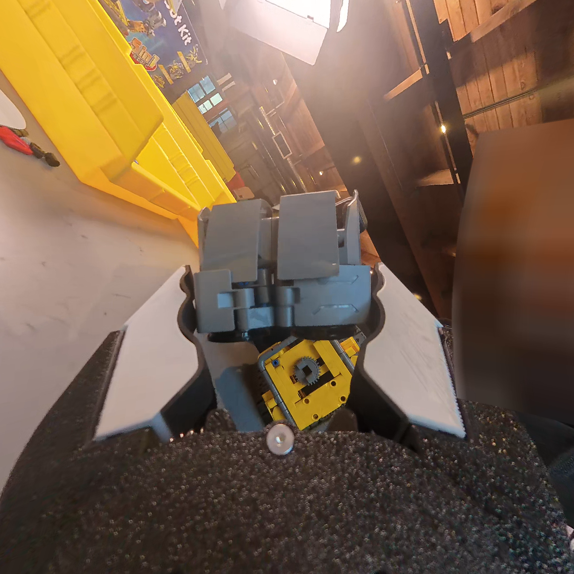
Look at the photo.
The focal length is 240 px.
Measured from the camera, the closer of point (353, 8) and point (187, 45) is point (187, 45).
Along the camera's viewing axis, point (171, 366) is seventy-two millimetres out.
The camera's distance to point (335, 233) comes out to one hundred millimetres.
The range from the camera to point (261, 227) is one hundred seven millimetres.
When point (21, 168) and point (437, 35) are compared by camera distance, the farther is point (437, 35).
The segment joining point (171, 366) and point (437, 35) has a length of three thousand four hundred two millimetres.
